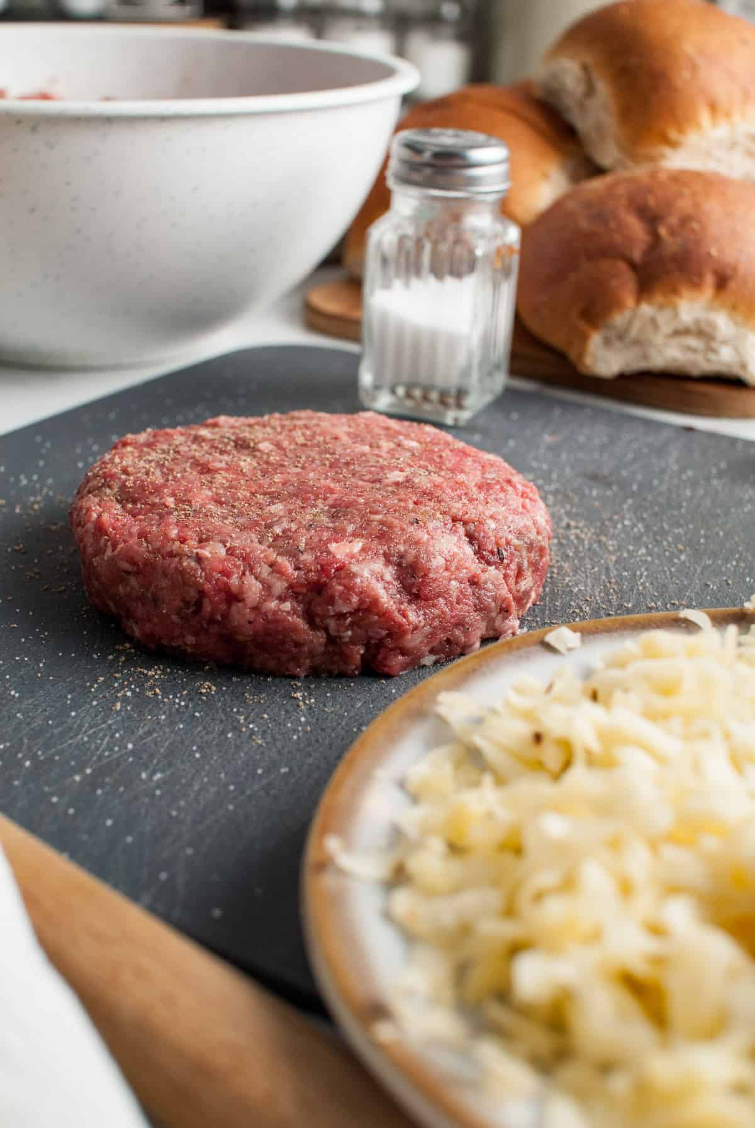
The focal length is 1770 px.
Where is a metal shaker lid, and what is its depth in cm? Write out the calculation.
Position in the image: (449, 161)
Edges: (391, 156), (509, 167)
Apparent size = √((509 − 391)² + (167 − 156)²) = 119 px
Real size ≈ 3.5 cm
Distance = focal length × real size / apparent size = 1770 × 3.5 / 119 = 52.1 cm
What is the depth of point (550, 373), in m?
0.587
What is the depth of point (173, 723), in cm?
39.8
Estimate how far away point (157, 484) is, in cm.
43.7
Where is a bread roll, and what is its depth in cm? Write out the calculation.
Position in the image: (524, 141)
Edges: (348, 234), (569, 128)
Apparent size = √((569 − 348)² + (234 − 128)²) = 245 px
Real size ≈ 9.0 cm
Distance = focal length × real size / apparent size = 1770 × 9.0 / 245 = 65.0 cm
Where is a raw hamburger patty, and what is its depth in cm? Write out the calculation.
Position in the image: (311, 540)
Edges: (75, 530), (545, 554)
Apparent size = √((545 − 75)² + (554 − 530)²) = 471 px
Real size ≈ 11.2 cm
Distance = focal length × real size / apparent size = 1770 × 11.2 / 471 = 42.1 cm
